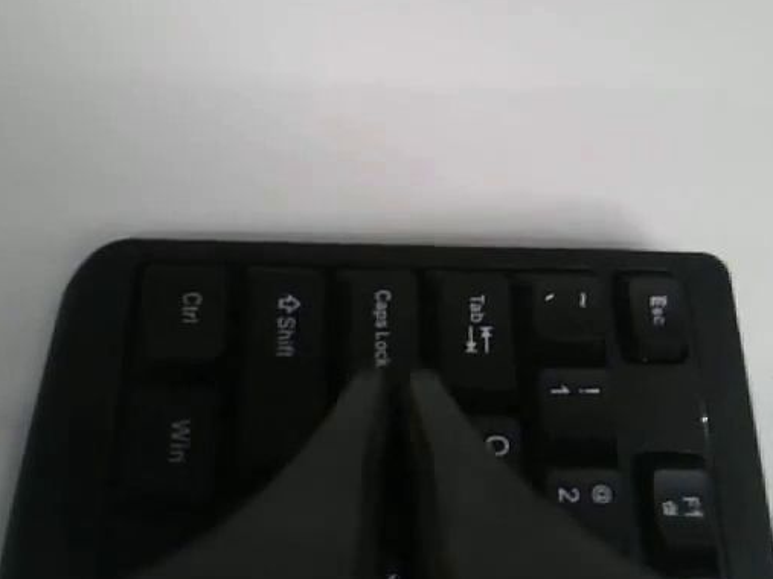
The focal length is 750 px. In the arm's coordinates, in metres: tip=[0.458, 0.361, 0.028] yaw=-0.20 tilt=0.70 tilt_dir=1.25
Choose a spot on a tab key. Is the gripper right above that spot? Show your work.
Tab key: pixel (474, 319)
Where the gripper would land: (366, 475)
Gap right in the image ≈ 0.018 m
Gap up in the image ≈ 0.030 m
Image right, in the arm's axes = (cos(yaw), sin(yaw)) = (cos(-0.20), sin(-0.20)) = (0.980, -0.199)
Image up, in the arm's axes = (-sin(yaw), cos(yaw)) = (0.199, 0.980)
Move = gap right × image right + gap up × image up = 0.018 × (0.980, -0.199) + 0.030 × (0.199, 0.980) = (0.024, 0.026) m
New position = tip + move = (0.458, 0.361) + (0.024, 0.026) = (0.482, 0.387) m
Length of the move = √(0.024² + 0.026²) = 0.035 m
Lined up (within 0.02 m)? 0.035 ≥ 0.02, so no
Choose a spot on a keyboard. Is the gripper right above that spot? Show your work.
Keyboard: pixel (203, 331)
Where the gripper would land: (366, 475)
Gap right in the image ≈ -0.035 m
Gap up in the image ≈ 0.026 m
Image right, in the arm's axes = (cos(yaw), sin(yaw)) = (cos(-0.20), sin(-0.20)) = (0.980, -0.199)
Image up, in the arm's axes = (-sin(yaw), cos(yaw)) = (0.199, 0.980)
Move = gap right × image right + gap up × image up = -0.035 × (0.980, -0.199) + 0.026 × (0.199, 0.980) = (-0.029, 0.032) m
New position = tip + move = (0.458, 0.361) + (-0.029, 0.032) = (0.429, 0.393) m
Length of the move = √((-0.029)² + 0.032²) = 0.043 m
Lined up (within 0.02 m)? 0.043 ≥ 0.02, so no
